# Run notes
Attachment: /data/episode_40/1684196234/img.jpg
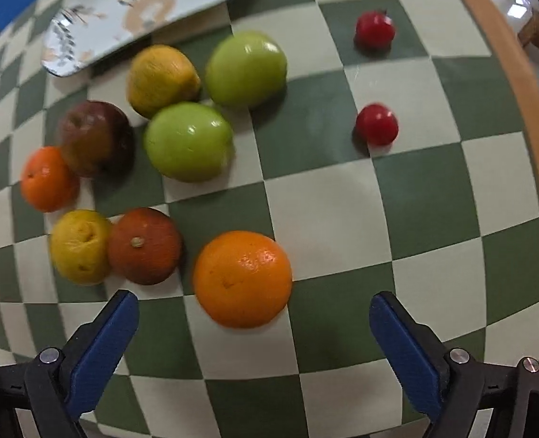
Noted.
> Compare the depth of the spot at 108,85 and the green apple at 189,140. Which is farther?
the spot at 108,85
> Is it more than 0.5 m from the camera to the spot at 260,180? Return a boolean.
false
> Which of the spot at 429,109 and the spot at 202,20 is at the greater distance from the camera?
the spot at 202,20
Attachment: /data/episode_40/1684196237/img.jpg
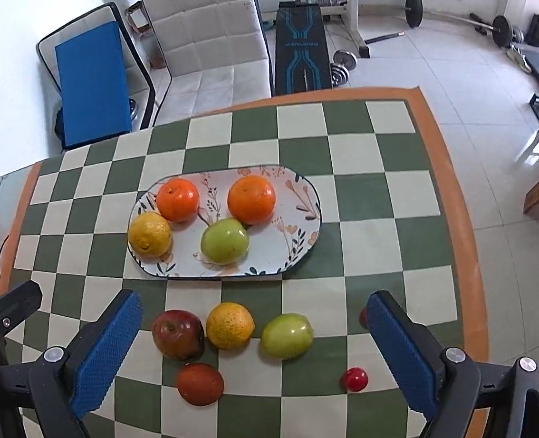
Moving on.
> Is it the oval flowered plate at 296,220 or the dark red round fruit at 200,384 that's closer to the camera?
the dark red round fruit
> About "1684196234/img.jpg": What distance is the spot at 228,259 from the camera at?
0.17 m
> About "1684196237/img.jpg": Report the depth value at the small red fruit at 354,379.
0.29 m
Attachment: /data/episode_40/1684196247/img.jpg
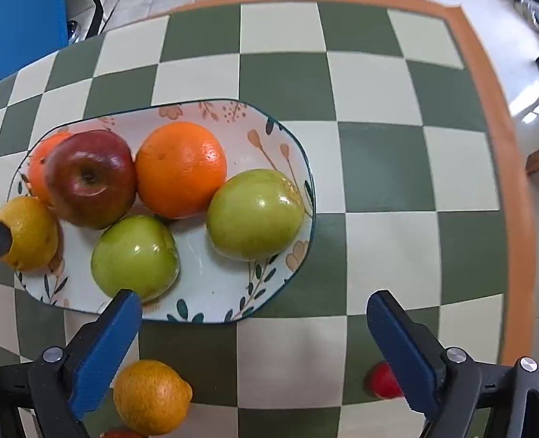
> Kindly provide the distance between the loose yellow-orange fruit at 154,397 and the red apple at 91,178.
0.14 m
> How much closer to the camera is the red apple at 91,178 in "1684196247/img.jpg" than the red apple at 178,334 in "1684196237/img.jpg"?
0.16 m
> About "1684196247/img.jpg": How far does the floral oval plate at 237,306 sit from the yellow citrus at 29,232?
0.16 m
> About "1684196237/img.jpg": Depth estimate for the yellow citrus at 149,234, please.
0.35 m
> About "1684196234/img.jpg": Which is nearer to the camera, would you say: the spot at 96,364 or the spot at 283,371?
the spot at 96,364
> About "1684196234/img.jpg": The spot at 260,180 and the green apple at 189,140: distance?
0.06 m
